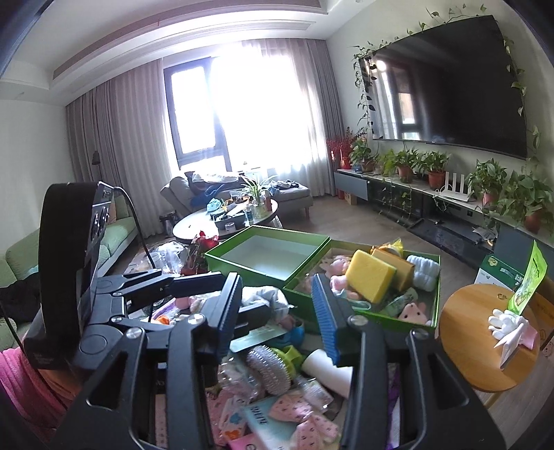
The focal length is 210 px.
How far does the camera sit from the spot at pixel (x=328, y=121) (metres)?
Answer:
2.52
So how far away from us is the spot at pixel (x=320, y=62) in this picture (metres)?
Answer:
2.22
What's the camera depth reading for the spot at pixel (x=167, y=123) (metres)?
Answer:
2.16
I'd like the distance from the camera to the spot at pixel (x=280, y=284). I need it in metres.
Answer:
0.39
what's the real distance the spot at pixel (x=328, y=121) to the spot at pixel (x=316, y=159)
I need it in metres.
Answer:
0.55
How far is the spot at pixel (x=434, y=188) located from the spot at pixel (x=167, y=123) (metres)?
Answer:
2.89
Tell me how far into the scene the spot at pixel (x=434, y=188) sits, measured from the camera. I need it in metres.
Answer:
1.25
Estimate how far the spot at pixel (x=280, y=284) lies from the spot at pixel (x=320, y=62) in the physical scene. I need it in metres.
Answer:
3.01
